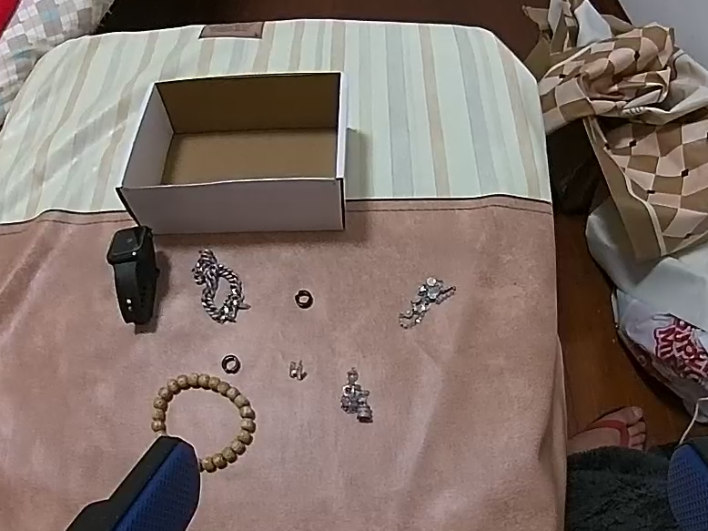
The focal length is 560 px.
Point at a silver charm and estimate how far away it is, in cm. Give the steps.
Location: (435, 292)
Endpoints: (398, 321), (444, 283)
Apparent size = √((444 − 398)² + (321 − 283)²) = 60 px
Actual size ≈ 4.8 cm
Distance from the camera = focal length × actual size ÷ apparent size = 560 × 4.8 ÷ 60 = 44.8 cm
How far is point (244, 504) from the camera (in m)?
0.35
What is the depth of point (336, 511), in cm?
36.1
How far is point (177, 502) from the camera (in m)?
0.09
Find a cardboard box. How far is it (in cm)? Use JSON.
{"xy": [247, 153], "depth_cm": 49.0}
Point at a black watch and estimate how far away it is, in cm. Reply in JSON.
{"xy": [131, 251], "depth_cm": 38.0}
